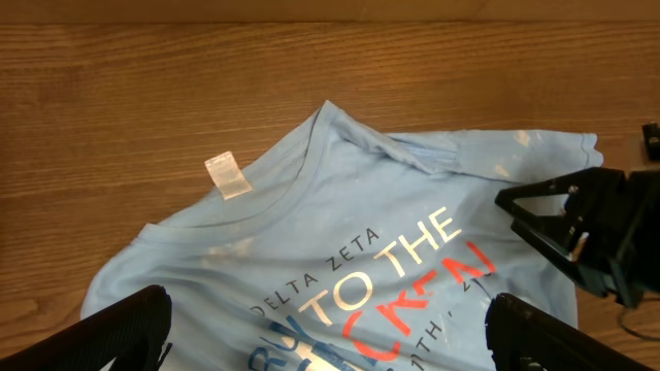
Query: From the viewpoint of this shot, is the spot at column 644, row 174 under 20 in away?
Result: yes
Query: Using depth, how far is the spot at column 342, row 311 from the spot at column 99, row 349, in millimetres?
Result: about 261 mm
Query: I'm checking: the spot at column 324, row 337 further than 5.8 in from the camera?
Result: yes
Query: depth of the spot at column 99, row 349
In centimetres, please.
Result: about 6.7 cm
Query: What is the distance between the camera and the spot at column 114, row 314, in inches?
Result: about 2.9 in
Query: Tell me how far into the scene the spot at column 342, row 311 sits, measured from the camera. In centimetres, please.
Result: about 30.8 cm
